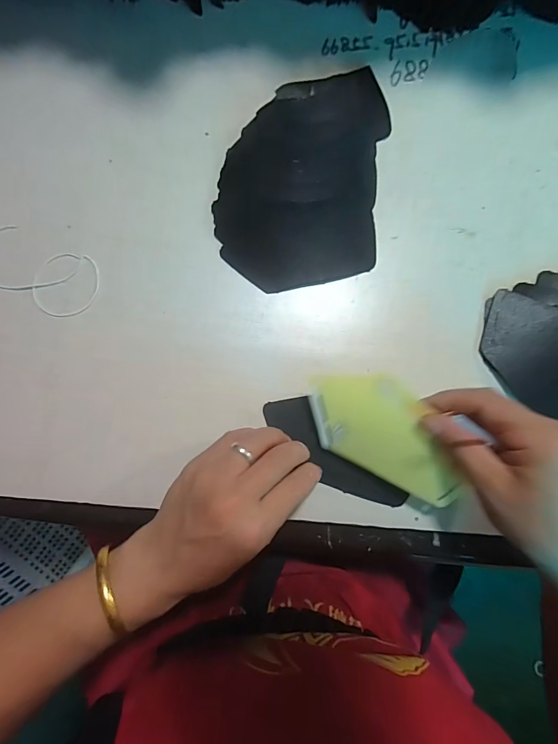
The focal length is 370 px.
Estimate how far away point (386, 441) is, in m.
0.27
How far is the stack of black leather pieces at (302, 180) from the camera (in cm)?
32.4
